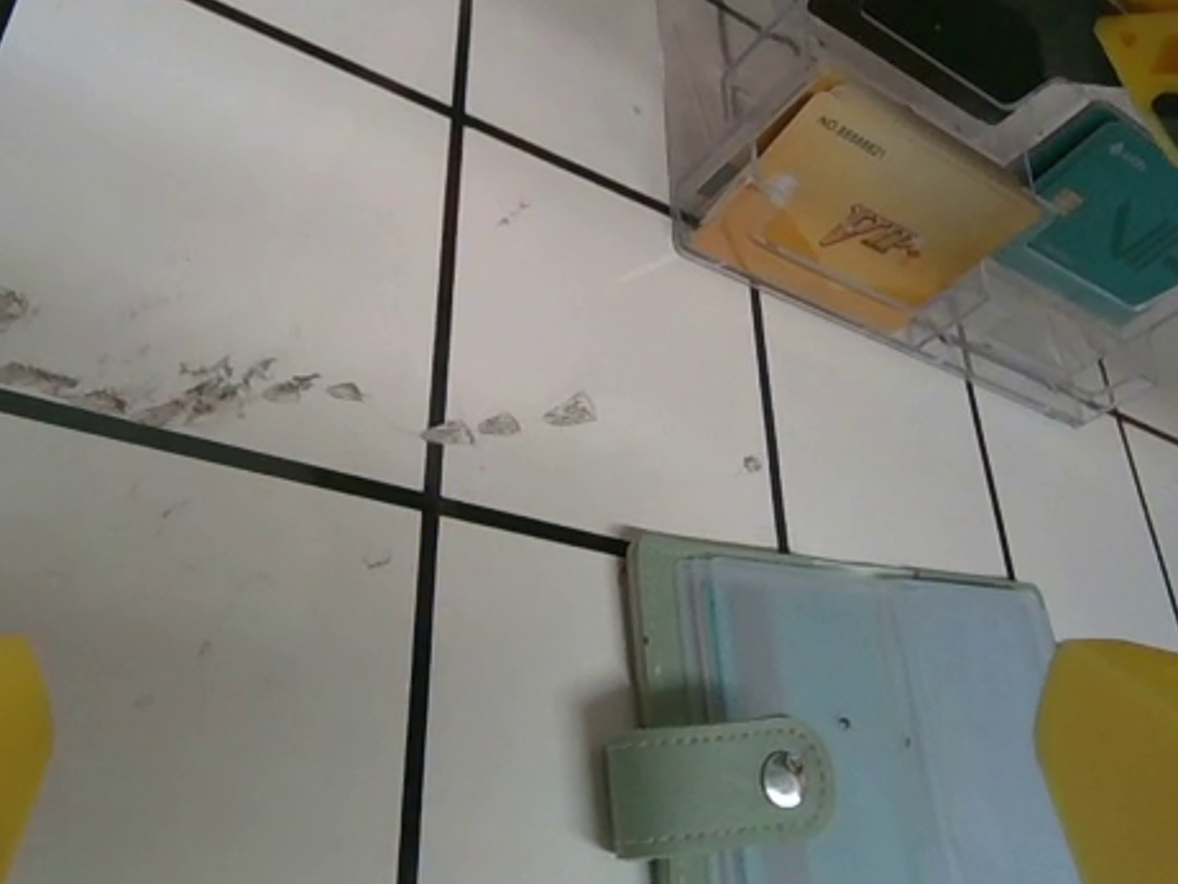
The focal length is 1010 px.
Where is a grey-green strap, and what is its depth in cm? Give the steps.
Location: (719, 785)
Edges: (608, 799), (832, 776)
Size in pixels = √((832 - 608)² + (799 - 776)²) = 225 px
True size ≈ 4.3 cm
Depth = focal length × true size / size in pixels = 1010 × 4.3 / 225 = 19.3 cm
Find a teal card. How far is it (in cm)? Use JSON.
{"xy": [1117, 223], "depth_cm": 32.0}
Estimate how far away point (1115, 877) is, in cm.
8.4
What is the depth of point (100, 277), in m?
0.180
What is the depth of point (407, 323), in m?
0.215
